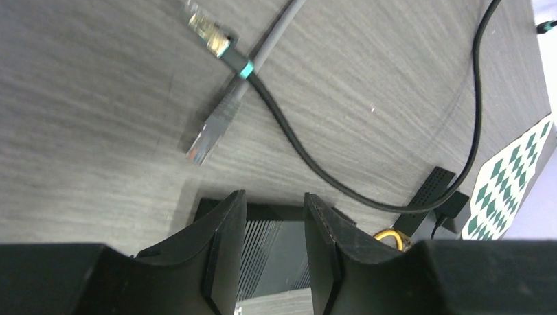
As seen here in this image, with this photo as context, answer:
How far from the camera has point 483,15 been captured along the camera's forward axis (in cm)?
31.2

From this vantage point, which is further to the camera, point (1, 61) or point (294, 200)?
point (294, 200)

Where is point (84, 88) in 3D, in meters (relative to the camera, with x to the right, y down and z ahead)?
(-0.086, -0.031, 0.131)

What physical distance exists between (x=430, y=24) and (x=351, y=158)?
14.0 cm

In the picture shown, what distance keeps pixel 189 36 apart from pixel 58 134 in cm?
7.6

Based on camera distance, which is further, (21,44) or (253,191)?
(253,191)

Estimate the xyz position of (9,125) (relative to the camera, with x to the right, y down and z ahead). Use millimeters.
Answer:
(-111, -13, 121)

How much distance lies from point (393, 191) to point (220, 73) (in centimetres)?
25.3

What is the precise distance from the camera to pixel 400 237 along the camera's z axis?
0.382 meters

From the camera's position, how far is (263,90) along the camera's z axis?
0.591 ft

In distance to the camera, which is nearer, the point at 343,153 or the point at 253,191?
the point at 253,191

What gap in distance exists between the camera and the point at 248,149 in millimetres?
196

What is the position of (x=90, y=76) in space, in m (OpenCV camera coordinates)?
(-0.084, -0.036, 0.131)

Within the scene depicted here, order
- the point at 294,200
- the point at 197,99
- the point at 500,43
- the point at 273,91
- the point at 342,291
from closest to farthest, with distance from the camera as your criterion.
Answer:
the point at 342,291 < the point at 197,99 < the point at 273,91 < the point at 294,200 < the point at 500,43

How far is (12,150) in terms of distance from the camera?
4.89 inches

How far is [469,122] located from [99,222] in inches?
16.98

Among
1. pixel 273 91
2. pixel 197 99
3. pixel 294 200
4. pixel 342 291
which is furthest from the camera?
pixel 294 200

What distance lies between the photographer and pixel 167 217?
0.179 m

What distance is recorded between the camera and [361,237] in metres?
0.085

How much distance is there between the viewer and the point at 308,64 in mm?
200

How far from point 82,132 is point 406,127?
278 millimetres

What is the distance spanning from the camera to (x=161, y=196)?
17.2 cm

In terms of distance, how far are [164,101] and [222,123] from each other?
0.035 meters
